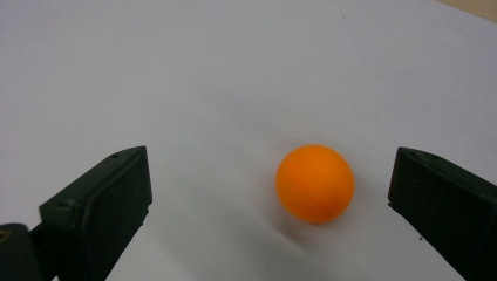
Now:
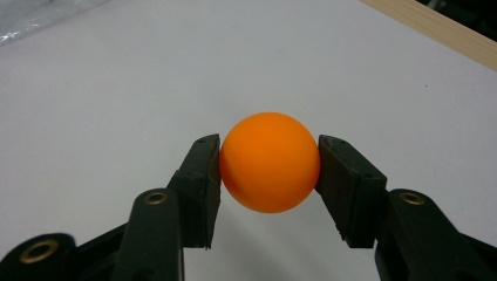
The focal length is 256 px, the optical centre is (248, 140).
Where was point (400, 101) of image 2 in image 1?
[316, 36]
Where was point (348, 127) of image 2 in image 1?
[260, 69]
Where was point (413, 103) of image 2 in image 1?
[330, 37]
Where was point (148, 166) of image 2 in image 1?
[33, 141]
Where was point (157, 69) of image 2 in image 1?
[48, 41]
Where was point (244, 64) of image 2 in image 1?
[146, 24]
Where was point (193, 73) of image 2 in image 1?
[89, 40]
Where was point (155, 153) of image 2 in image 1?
[42, 127]
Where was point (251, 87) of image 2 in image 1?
[153, 45]
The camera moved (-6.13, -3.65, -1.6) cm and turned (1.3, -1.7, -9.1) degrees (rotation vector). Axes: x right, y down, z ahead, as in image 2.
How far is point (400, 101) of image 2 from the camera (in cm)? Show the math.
Match in image 1: (316, 36)
Lens distortion: small
Without the rotation = (316, 36) rotated by (-1.3, 1.7, 9.1) degrees = (339, 54)
Parallax in x = 339 - 400 = -61 px
Pixels from centre = 339 - 248 = 91 px
Depth = (focal length * move right - pixels from centre * move ahead) / parallax = (256 * (-6.13) - 91 * (-1.6)) / (-61) = (-1569.28 - (-145.6)) / (-61) = -1423.68 / (-61) = 23.3 cm
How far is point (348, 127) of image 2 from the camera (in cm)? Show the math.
Match in image 1: (260, 69)
Lens distortion: small
Without the rotation = (260, 69) rotated by (-1.3, 1.7, 9.1) degrees = (278, 78)
Parallax in x = 278 - 348 = -70 px
Pixels from centre = 278 - 248 = 30 px
Depth = (focal length * move right - pixels from centre * move ahead) / parallax = (256 * (-6.13) - 30 * (-1.6)) / (-70) = (-1569.28 - (-48)) / (-70) = -1521.28 / (-70) = 21.7 cm
